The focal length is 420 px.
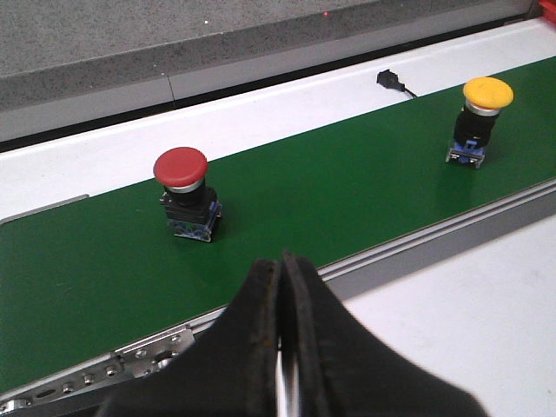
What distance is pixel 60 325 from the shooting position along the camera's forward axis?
0.304m

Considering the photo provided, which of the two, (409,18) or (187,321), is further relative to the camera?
(409,18)

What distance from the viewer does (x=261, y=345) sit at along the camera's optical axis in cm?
7.5

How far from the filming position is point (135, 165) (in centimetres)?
50.3

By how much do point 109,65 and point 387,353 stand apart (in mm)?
502

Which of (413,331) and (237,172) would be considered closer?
(413,331)

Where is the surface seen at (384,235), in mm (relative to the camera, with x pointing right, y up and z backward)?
(85, -37, -343)

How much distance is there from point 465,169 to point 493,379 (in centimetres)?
17.3

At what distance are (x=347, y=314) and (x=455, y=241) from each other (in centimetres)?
33.7

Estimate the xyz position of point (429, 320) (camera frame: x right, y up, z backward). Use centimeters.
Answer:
(12.9, -11.2, -36.6)

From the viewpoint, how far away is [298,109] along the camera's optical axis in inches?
22.19

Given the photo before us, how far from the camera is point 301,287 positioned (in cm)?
9.8

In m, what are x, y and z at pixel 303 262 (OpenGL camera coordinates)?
(0.007, -0.019, -0.113)

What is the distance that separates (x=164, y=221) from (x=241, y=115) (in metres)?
0.238

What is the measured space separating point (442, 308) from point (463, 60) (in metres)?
0.404

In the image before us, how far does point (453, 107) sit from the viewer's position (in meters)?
0.446

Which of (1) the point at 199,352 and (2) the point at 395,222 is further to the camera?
(2) the point at 395,222

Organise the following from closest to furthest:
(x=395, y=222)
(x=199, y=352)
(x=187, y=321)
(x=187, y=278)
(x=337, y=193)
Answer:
(x=199, y=352) → (x=187, y=321) → (x=187, y=278) → (x=395, y=222) → (x=337, y=193)

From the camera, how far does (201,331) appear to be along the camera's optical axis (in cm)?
31.4

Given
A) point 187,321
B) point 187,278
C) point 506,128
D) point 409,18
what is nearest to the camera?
point 187,321

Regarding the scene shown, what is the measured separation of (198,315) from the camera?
0.305 meters

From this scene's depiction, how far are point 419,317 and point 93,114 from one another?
1.457 feet

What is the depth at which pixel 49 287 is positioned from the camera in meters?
0.323
